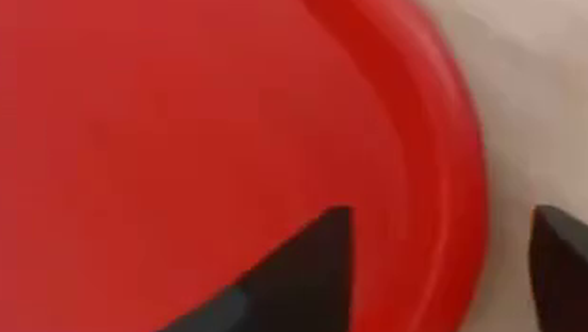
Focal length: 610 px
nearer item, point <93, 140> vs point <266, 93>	point <266, 93>
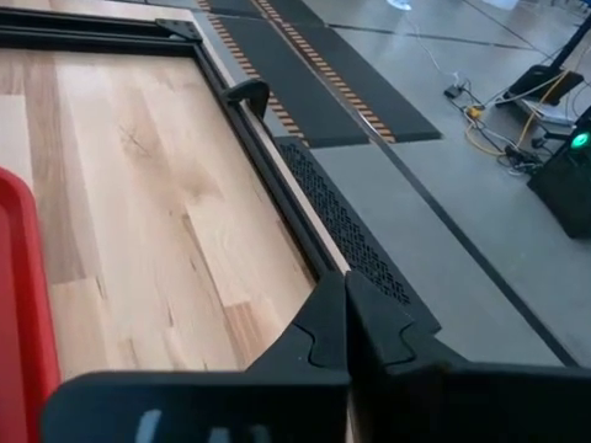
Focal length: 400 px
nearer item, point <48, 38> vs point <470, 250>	point <48, 38>
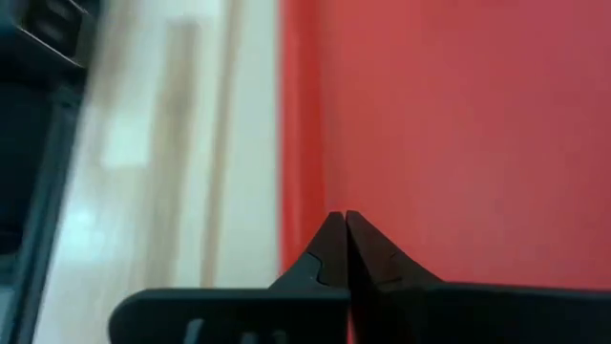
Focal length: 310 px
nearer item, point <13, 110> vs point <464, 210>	point <464, 210>
